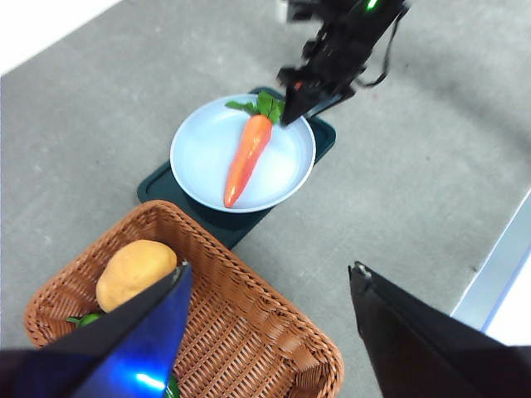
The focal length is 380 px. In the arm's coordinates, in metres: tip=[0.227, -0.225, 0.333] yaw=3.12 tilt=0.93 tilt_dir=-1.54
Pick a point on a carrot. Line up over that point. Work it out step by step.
Carrot: at (266, 112)
Where the gripper would land: (294, 385)
Gap right in the image ≈ -0.027 m
Gap up in the image ≈ 0.349 m
Image right, in the arm's axes = (cos(yaw), sin(yaw)) = (cos(3.12), sin(3.12)) = (-1.000, 0.022)
Image up, in the arm's axes = (-sin(yaw), cos(yaw)) = (-0.022, -1.000)
Move = gap right × image right + gap up × image up = -0.027 × (-1.000, 0.022) + 0.349 × (-0.022, -1.000) = (0.019, -0.350) m
Goal = tip + move = (0.227, -0.225) + (0.019, -0.350) = (0.246, -0.575) m
Length of the move = √(0.019² + (-0.350)²) = 0.351 m
Lined up already (within 0.02 m)? 0.351 ≥ 0.02, so no
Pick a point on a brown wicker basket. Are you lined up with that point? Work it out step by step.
Brown wicker basket: at (250, 344)
Where the gripper would land: (294, 385)
Gap right in the image ≈ -0.048 m
Gap up in the image ≈ 0.041 m
Image right, in the arm's axes = (cos(yaw), sin(yaw)) = (cos(3.12), sin(3.12)) = (-1.000, 0.022)
Image up, in the arm's axes = (-sin(yaw), cos(yaw)) = (-0.022, -1.000)
Move = gap right × image right + gap up × image up = -0.048 × (-1.000, 0.022) + 0.041 × (-0.022, -1.000) = (0.047, -0.042) m
Goal = tip + move = (0.227, -0.225) + (0.047, -0.042) = (0.274, -0.267) m
Length of the move = √(0.047² + (-0.042)²) = 0.063 m
Lined up (within 0.02 m)? 0.063 ≥ 0.02, so no
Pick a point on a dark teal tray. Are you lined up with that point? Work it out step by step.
Dark teal tray: at (229, 227)
Where the gripper would land: (294, 385)
Gap right in the image ≈ -0.079 m
Gap up in the image ≈ 0.186 m
Image right, in the arm's axes = (cos(yaw), sin(yaw)) = (cos(3.12), sin(3.12)) = (-1.000, 0.022)
Image up, in the arm's axes = (-sin(yaw), cos(yaw)) = (-0.022, -1.000)
Move = gap right × image right + gap up × image up = -0.079 × (-1.000, 0.022) + 0.186 × (-0.022, -1.000) = (0.075, -0.188) m
Goal = tip + move = (0.227, -0.225) + (0.075, -0.188) = (0.302, -0.413) m
Length of the move = √(0.075² + (-0.188)²) = 0.202 m
Lined up (within 0.02 m)? 0.202 ≥ 0.02, so no
